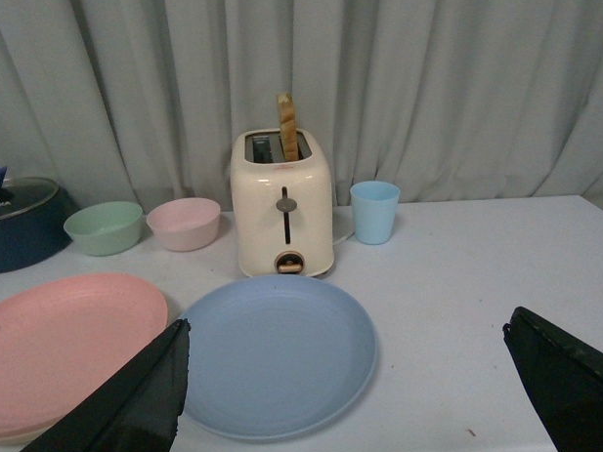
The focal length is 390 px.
Camera-to-surface at 552,96 range, in inches? Digits only. 25.3
need distance the surface at 427,50 to the surface at 337,173
[inches] Digits only. 9.4
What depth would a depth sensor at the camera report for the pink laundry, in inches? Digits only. No pink laundry in this image.
Locate a blue plate with one point. 279,355
